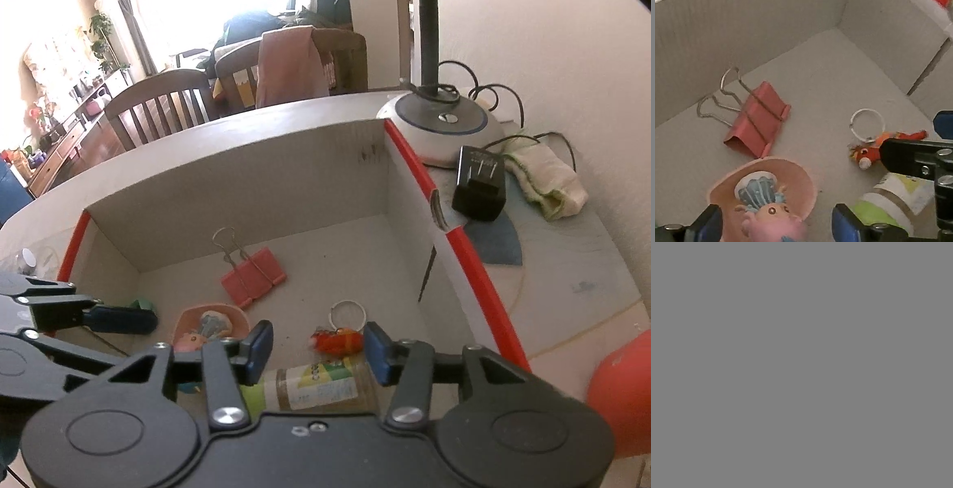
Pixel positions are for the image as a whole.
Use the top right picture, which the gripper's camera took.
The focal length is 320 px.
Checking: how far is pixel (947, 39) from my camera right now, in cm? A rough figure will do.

21 cm

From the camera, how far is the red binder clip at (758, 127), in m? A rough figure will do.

0.22 m

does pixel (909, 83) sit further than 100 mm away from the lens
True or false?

true

